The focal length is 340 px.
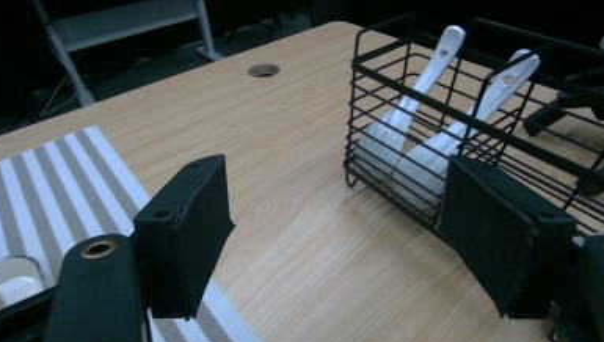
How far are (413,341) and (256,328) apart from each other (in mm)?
105

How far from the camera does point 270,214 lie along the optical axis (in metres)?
0.31

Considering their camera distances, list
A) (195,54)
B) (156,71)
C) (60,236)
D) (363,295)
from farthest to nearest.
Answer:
(195,54) > (156,71) > (60,236) > (363,295)

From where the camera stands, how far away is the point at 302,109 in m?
0.44

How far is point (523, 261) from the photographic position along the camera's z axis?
0.07 m

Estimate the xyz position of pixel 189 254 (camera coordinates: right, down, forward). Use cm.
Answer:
(-2.5, 1.9, 7.6)

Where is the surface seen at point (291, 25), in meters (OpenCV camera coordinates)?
(-0.077, -1.036, 2.439)

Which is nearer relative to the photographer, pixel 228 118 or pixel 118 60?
pixel 228 118

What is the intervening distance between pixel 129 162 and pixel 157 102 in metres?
0.13

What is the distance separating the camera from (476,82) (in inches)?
18.76

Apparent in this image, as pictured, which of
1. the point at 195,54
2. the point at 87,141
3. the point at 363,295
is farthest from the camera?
the point at 195,54

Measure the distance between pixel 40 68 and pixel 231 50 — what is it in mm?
1038

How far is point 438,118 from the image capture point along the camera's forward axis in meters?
0.42

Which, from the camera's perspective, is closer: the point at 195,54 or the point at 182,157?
the point at 182,157

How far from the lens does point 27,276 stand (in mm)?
265

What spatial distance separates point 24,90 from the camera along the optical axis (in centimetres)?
149.1

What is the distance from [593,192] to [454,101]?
0.624ft

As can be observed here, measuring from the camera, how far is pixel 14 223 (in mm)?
317

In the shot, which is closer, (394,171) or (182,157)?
(394,171)

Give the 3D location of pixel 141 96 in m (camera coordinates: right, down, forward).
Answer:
(-0.227, -0.106, 0.487)

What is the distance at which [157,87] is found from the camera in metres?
0.51

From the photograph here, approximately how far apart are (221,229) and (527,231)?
75mm

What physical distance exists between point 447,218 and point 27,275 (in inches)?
12.24
